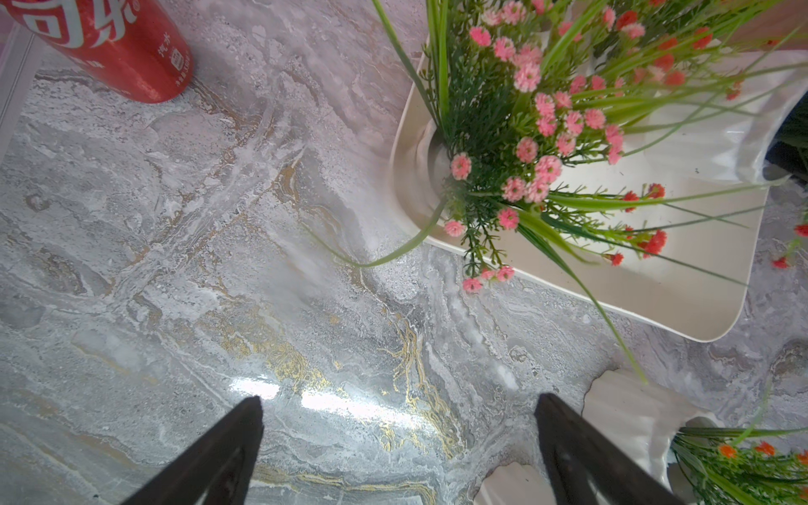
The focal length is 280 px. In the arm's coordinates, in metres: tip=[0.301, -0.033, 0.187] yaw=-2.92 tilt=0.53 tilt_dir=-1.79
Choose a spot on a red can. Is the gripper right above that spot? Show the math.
Red can: at (122, 37)
Spot straight below the gripper: (355, 307)
Gap right in the image ~ -0.139 m
Gap up in the image ~ 0.165 m
Image right, in the arm's axes = (cos(yaw), sin(yaw)) = (cos(-2.92), sin(-2.92)) = (-0.976, -0.220)
Image up, in the arm's axes = (-sin(yaw), cos(yaw)) = (0.220, -0.976)
Move = gap right * image right + gap up * image up = -0.139 * (-0.976, -0.220) + 0.165 * (0.220, -0.976) = (0.172, -0.130) m
Target = tip + move = (0.301, -0.033) + (0.172, -0.130) = (0.473, -0.163) m
Distance to move = sqrt(0.172**2 + (-0.130)**2) = 0.216 m
Lined up (within 0.02 m)? 0.216 >= 0.02, so no
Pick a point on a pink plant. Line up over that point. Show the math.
Pink plant: at (526, 148)
Spot straight below the gripper: (355, 307)
Gap right in the image ~ 0.064 m
Gap up in the image ~ 0.093 m
Image right, in the arm's axes = (cos(yaw), sin(yaw)) = (cos(-2.92), sin(-2.92)) = (-0.976, -0.220)
Image up, in the arm's axes = (-sin(yaw), cos(yaw)) = (0.220, -0.976)
Move = gap right * image right + gap up * image up = 0.064 * (-0.976, -0.220) + 0.093 * (0.220, -0.976) = (-0.042, -0.105) m
Target = tip + move = (0.301, -0.033) + (-0.042, -0.105) = (0.259, -0.138) m
Distance to move = sqrt((-0.042)**2 + (-0.105)**2) = 0.113 m
Lined up already (within 0.02 m)? 0.113 >= 0.02, so no
